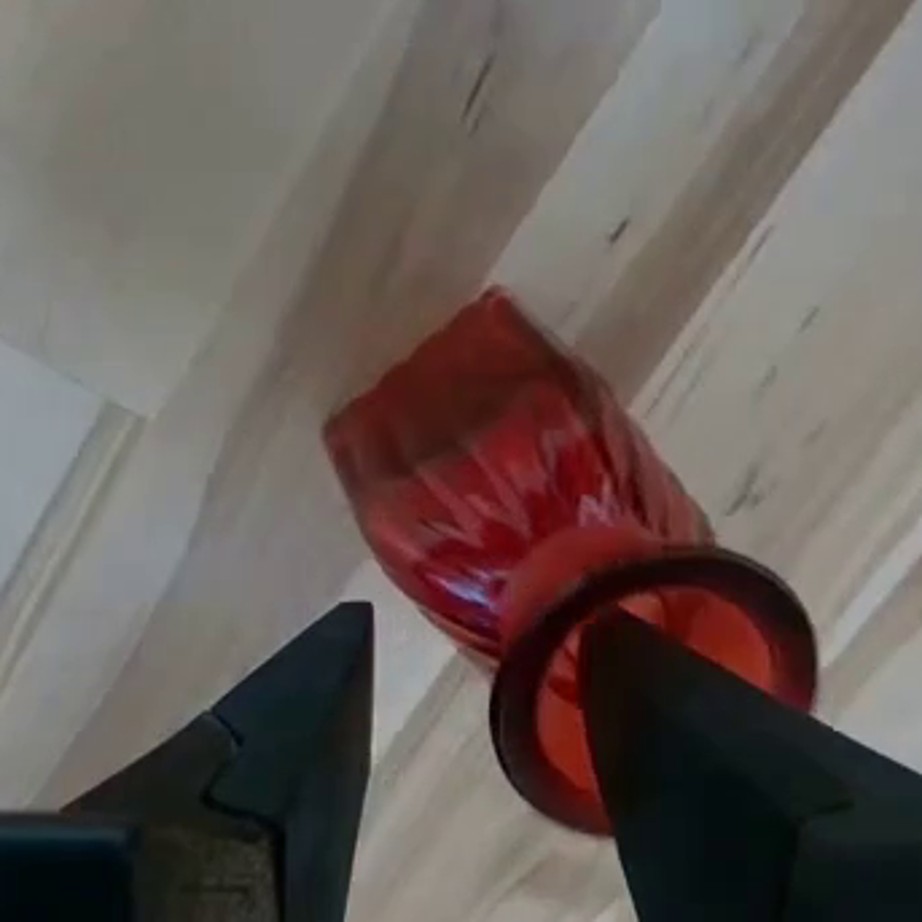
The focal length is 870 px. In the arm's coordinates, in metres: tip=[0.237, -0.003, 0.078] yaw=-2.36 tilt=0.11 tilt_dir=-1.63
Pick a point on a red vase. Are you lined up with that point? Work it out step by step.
Red vase: at (530, 520)
Going straight down, the gripper lands at: (489, 644)
Offset right in the picture ≈ 0.008 m
Offset up in the picture ≈ 0.011 m
Picture right, in the arm's axes = (cos(yaw), sin(yaw)) = (cos(-2.36), sin(-2.36)) = (-0.710, -0.704)
Picture up, in the arm's axes = (-sin(yaw), cos(yaw)) = (0.704, -0.710)
Move = offset right · picture right + offset up · picture up = 0.008 · (-0.710, -0.704) + 0.011 · (0.704, -0.710) = (0.002, -0.013) m
Goal = tip + move = (0.237, -0.003) + (0.002, -0.013) = (0.239, -0.016) m
Length of the move = √(0.002² + (-0.013)²) = 0.013 m
Lined up (within 0.02 m)? 0.013 < 0.02, so yes
